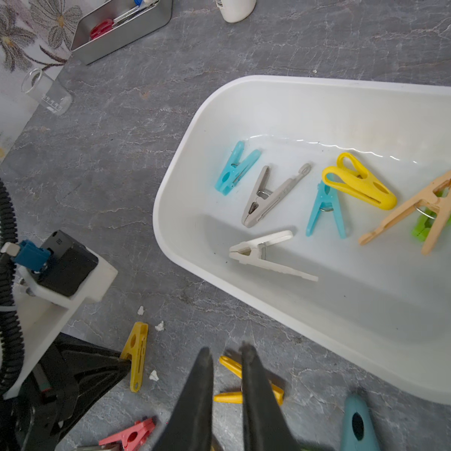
> In 3D, how far are the fingertips from the yellow clothespin seen at (232,397)? Measure in meters. Return JSON.
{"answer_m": 0.136}
> Depth to the green clothespin seen at (420,230), please. Measure in meters. Return JSON.
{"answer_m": 0.186}
> In this wrist-cam shot, is the green clothespin seen at (420,230) on the left or the right side of the fingers? Return JSON.
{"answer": "right"}
